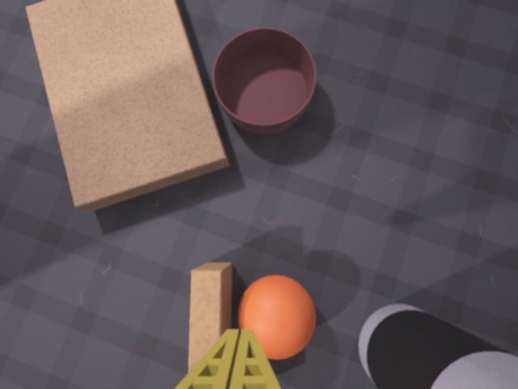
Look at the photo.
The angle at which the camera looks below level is 82 deg.
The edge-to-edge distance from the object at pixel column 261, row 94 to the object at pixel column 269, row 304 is 87 millimetres.
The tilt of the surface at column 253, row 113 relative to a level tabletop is 0 deg.
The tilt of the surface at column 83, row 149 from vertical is 90 deg.
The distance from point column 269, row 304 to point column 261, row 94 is 133 millimetres.
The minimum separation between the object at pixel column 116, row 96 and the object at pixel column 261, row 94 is 6 millimetres.
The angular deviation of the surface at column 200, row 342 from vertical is 90 deg.
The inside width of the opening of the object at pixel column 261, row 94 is 61 millimetres.
